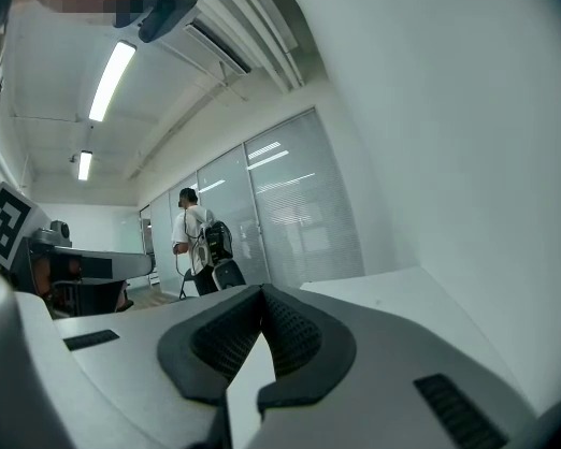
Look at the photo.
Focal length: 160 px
How far back from the lens is pixel [150, 126]? (in m) 2.22 m.
Compared with pixel [159, 233], is pixel [320, 71] closer to the camera? Write 1 for yes and 0 for no. 1
Let me know the depth of pixel [173, 198]. (in m) 2.91 m.
Pixel [376, 145] — depth? (in m) 0.95 m.
Give me the range from the camera to pixel [276, 55]. (in m) 1.13 m.
Find the real distance, not the image one, between pixel [276, 55] and pixel [320, 71]. (in m) 0.68 m.
How far back from the lens is pixel [377, 247]? (in m) 1.47 m.
I need the actual distance from pixel [150, 126] to pixel [376, 145], not the on-screen one. (in m) 3.66 m.
